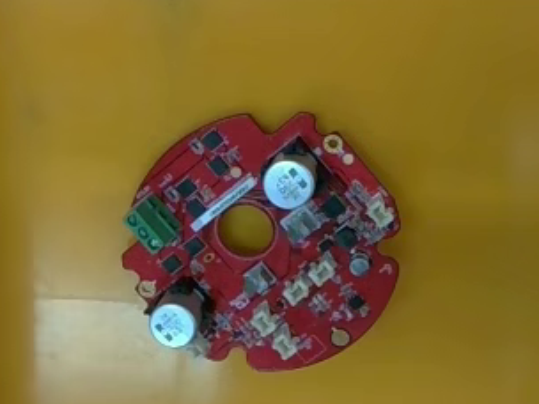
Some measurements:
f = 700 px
[request] For a two-finger grasp, how wide is the board at (261,241), in centimeters? Roughly is fine. Tell me briefly.
[reply] Maybe 8 centimetres.
